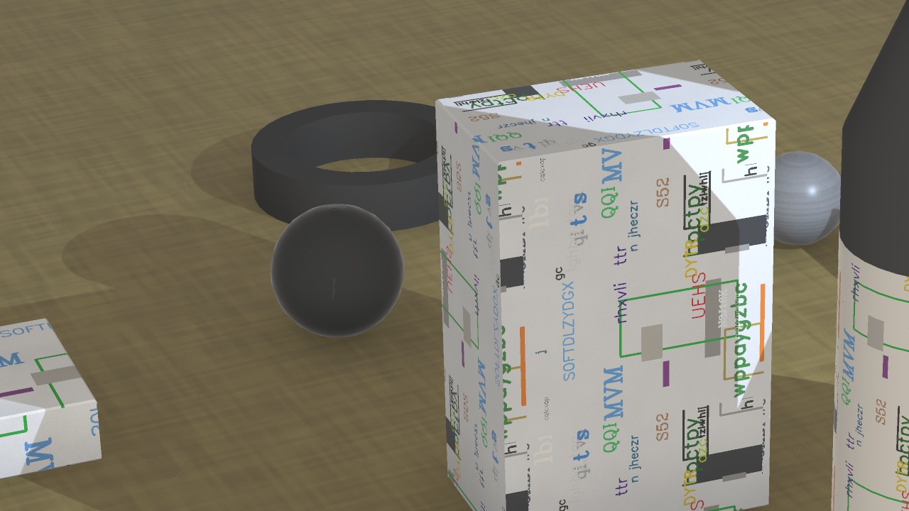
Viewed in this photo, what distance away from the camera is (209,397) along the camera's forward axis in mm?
1185

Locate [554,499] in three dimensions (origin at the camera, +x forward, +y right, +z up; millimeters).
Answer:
(1056, 36, -89)

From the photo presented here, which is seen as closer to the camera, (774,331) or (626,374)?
(626,374)

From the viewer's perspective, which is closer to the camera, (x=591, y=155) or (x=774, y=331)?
(x=591, y=155)

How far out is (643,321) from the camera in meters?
1.039

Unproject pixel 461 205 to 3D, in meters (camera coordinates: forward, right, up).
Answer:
(1.042, 0.003, 0.018)

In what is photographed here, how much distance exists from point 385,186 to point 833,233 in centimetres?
20.6

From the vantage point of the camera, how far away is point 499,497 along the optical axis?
1056 mm

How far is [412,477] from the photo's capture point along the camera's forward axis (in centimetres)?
111.8

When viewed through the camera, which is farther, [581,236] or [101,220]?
[101,220]

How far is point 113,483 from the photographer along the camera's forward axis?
1.120 meters

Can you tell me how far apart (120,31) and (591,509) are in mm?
622

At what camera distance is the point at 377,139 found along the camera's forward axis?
1413 mm

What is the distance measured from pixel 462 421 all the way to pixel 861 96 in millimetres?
233

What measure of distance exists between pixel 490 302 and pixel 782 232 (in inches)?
11.65

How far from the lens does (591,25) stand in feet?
5.197

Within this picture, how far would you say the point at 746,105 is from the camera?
3.405 feet

